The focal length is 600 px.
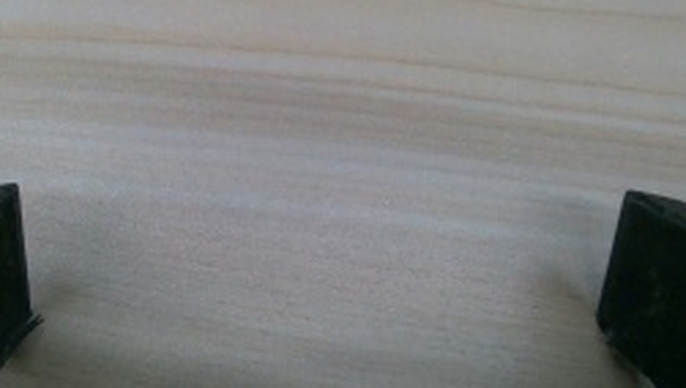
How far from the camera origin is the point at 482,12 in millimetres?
163

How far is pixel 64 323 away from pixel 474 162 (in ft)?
0.33

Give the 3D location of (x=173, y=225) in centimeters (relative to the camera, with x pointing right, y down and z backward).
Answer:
(-3.9, 0.7, -13.3)

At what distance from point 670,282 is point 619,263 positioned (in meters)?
0.01

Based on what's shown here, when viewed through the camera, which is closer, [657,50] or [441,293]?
[441,293]

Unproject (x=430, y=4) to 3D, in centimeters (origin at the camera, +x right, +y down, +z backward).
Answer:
(2.3, -5.1, -16.3)

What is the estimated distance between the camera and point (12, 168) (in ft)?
0.44

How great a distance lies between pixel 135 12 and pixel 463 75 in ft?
0.29

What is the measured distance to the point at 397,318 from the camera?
0.431ft

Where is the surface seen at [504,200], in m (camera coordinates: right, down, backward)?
(0.036, 0.001, -0.144)

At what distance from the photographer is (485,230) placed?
0.14 meters

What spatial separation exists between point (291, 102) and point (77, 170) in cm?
5.5

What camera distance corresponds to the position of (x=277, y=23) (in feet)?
0.51

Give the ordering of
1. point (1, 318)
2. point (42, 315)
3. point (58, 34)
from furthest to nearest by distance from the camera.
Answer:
point (58, 34)
point (42, 315)
point (1, 318)

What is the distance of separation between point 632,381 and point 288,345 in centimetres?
7.0

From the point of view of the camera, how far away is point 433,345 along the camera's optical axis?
0.13 m

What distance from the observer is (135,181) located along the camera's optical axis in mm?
136

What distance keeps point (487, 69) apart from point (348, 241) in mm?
59

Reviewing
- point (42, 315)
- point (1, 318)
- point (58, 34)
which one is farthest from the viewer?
point (58, 34)

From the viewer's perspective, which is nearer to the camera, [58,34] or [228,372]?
[228,372]

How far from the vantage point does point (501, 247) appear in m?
0.14

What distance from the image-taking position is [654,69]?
0.528 ft

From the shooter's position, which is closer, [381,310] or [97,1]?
[381,310]
